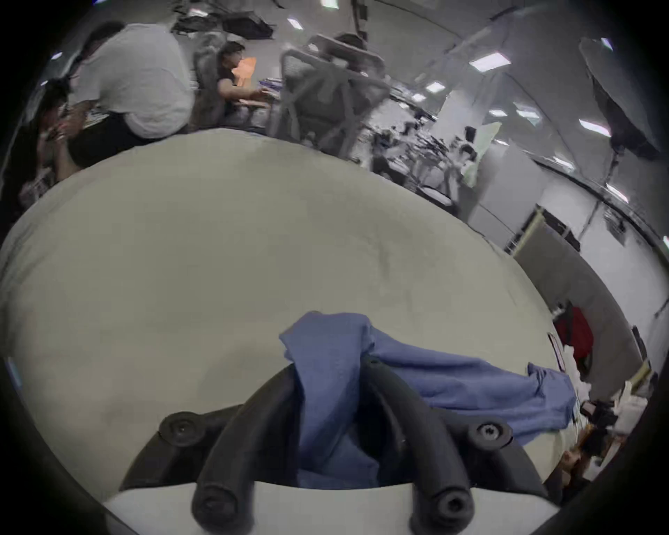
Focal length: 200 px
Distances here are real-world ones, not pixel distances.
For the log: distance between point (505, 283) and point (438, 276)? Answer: 43.9 cm
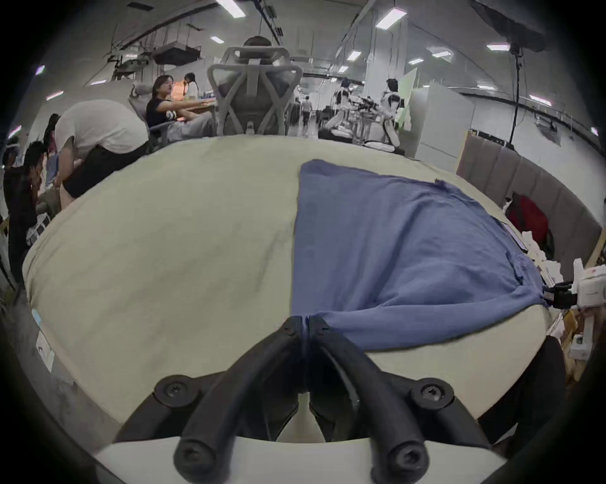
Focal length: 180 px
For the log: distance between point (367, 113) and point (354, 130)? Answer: 46.4 cm
